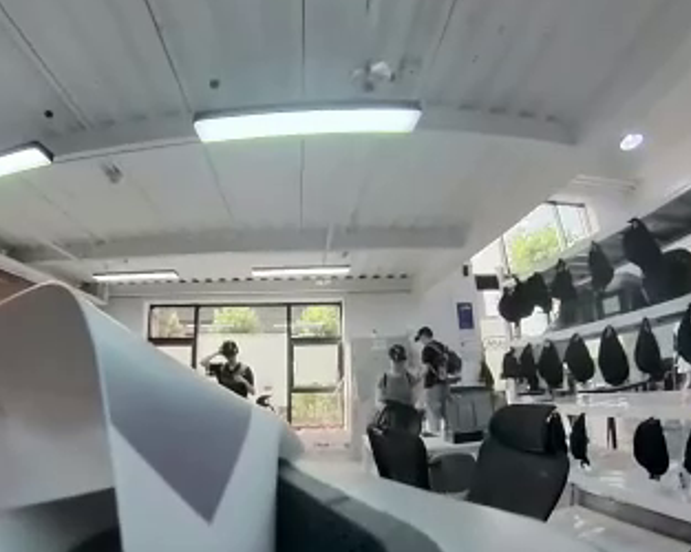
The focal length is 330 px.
Query: Nearer to camera: pixel (484, 310), or pixel (424, 18)? Format: JSON
Result: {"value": "pixel (424, 18)"}
Query: Which is at less depth: pixel (299, 36) or pixel (400, 226)? Format: JSON
Result: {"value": "pixel (299, 36)"}
Query: Find the depth of pixel (462, 312). Answer in cm. No need to be exact. Format: JSON
Result: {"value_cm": 525}
